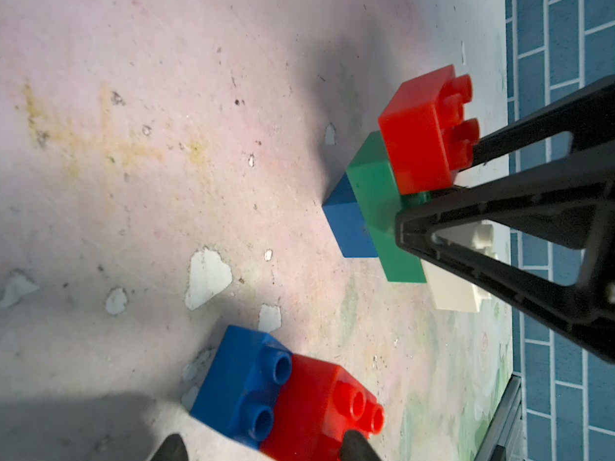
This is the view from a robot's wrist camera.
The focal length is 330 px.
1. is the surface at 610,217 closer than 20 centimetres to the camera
Yep.
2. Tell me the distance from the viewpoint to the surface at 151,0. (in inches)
3.7 inches.
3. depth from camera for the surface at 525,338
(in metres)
0.659 metres.
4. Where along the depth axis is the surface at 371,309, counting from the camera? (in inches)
7.8 inches.
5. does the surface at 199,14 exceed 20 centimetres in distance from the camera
Nope.
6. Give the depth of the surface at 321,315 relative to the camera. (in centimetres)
15.5 centimetres.
